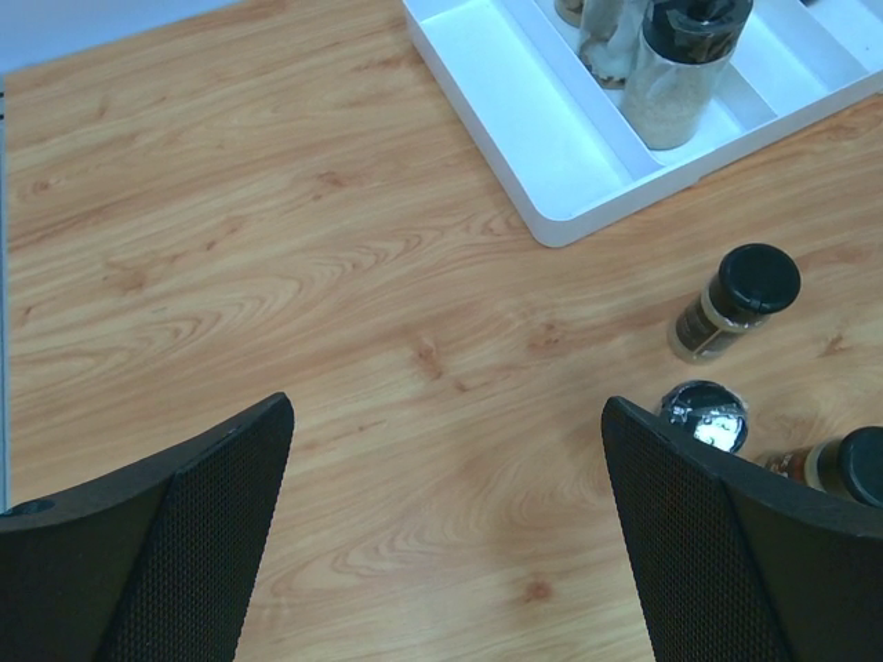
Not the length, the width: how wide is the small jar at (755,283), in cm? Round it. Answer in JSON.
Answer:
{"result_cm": 4}
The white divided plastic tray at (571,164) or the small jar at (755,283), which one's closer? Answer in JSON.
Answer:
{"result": "small jar"}
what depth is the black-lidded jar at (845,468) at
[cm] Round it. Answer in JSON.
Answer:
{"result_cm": 25}
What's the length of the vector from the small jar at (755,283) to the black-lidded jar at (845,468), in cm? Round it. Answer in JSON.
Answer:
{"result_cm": 10}
